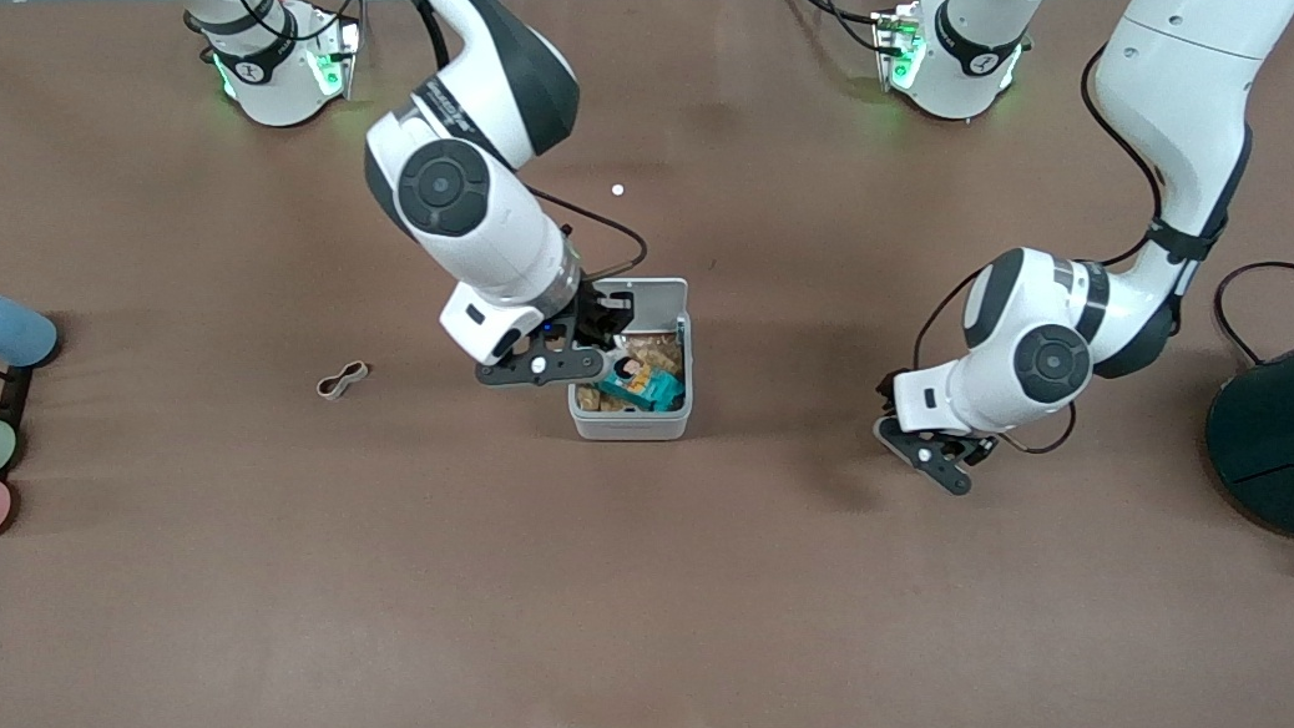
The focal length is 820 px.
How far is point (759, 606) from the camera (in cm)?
102.9
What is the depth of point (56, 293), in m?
1.210
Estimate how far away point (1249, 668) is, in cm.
99.2
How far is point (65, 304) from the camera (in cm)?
120.5
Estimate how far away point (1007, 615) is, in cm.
101.7
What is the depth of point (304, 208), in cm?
125.7
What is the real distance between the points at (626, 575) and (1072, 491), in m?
0.593
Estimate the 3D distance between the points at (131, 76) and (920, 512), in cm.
139.1
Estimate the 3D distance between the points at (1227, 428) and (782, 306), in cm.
59.2
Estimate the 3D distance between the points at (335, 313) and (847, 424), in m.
0.739
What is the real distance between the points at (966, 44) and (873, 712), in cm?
91.1
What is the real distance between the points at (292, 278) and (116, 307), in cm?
25.8
